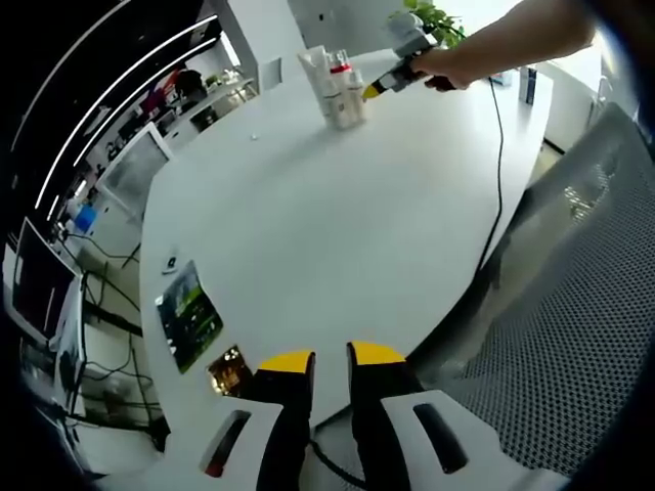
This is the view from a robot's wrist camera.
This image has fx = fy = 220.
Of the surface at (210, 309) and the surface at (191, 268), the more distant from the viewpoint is the surface at (191, 268).
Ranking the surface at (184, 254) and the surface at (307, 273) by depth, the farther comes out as the surface at (184, 254).
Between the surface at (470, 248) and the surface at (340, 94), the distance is 13.7 in.
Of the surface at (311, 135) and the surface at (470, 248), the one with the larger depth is the surface at (311, 135).
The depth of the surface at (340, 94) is 13.4 in.
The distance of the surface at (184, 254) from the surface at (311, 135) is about 13.8 in.
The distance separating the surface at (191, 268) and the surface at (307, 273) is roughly 8.5 in.
